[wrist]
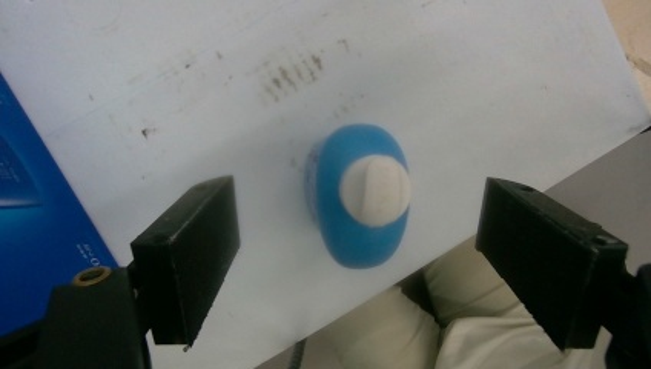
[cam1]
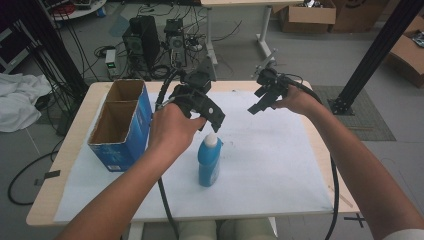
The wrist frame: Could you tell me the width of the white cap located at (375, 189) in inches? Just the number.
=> 1.2
